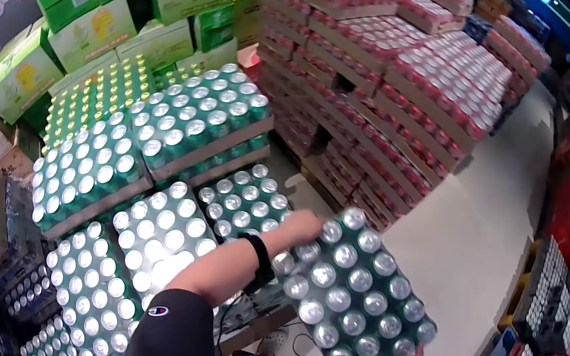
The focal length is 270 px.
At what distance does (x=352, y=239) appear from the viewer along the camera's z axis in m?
0.592

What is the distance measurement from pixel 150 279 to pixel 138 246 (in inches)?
3.92

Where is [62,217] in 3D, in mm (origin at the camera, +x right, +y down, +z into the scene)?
(-633, 97, 553)

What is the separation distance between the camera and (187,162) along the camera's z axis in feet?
2.410

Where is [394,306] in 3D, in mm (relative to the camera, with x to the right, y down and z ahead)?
(252, 281, 510)

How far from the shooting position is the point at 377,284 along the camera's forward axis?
1.777 feet

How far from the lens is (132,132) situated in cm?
69.1

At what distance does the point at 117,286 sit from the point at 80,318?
0.541 feet

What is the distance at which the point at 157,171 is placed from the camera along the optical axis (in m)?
0.674

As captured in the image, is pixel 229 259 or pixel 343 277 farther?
pixel 343 277

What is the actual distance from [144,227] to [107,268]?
164 mm

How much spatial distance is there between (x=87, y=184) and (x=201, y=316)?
53.8 centimetres

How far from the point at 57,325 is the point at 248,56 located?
5.620ft

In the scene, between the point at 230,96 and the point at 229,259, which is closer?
the point at 229,259

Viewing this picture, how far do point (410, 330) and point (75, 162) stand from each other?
39.24 inches

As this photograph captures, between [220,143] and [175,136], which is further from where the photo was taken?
[220,143]

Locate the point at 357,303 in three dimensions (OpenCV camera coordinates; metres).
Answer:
(0.167, 0.278, 0.533)

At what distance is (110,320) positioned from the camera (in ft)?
1.633

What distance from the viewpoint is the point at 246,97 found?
759mm

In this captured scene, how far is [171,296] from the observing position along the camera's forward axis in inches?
11.20

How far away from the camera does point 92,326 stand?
0.481m
